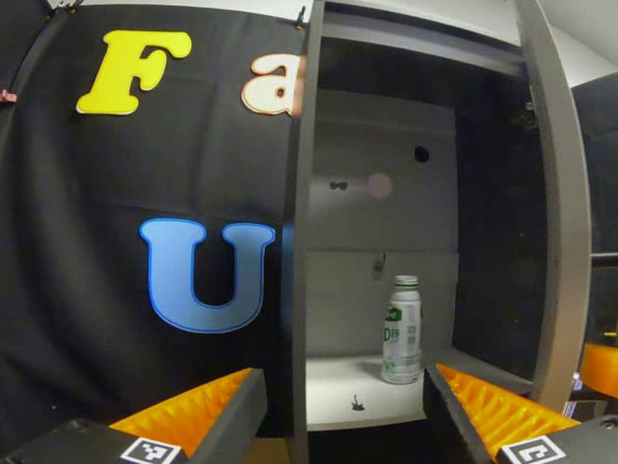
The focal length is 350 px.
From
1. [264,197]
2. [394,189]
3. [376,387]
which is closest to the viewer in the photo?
[376,387]

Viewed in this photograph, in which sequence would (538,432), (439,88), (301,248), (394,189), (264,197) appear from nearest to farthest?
1. (538,432)
2. (301,248)
3. (439,88)
4. (394,189)
5. (264,197)

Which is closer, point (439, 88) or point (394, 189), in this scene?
point (439, 88)

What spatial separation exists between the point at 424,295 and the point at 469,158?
1.129 feet

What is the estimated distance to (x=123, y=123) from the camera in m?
0.759

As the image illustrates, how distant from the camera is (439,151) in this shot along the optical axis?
0.715 meters

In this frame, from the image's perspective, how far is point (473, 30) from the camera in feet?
1.387

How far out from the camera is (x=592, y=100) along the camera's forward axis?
3.106 ft

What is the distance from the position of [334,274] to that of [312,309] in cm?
8.9

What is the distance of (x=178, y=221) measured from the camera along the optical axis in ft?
2.590

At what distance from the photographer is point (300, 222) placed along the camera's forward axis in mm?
365

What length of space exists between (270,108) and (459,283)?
0.681 metres

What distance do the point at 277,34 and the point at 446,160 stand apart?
658mm

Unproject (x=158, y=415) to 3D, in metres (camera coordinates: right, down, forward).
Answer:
(-0.056, 0.076, 0.101)

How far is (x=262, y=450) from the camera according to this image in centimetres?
71.9

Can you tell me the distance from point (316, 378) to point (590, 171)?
133.0 cm

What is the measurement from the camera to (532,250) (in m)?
0.461

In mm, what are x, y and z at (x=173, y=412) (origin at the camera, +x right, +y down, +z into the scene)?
(-52, 77, 106)

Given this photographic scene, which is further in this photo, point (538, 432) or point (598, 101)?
point (598, 101)

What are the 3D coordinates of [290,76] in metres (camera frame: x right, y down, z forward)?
(-0.061, -0.490, 0.876)

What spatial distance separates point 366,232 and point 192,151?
47.8 cm

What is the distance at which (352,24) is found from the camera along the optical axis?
417 millimetres
